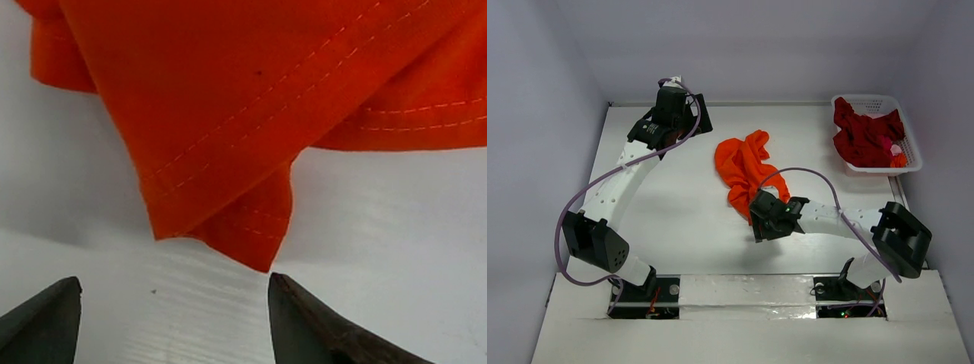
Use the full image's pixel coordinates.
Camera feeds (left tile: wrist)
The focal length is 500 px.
Fingertips: closer than 4 cm to the orange t-shirt at (289, 45)? Return a boolean.
False

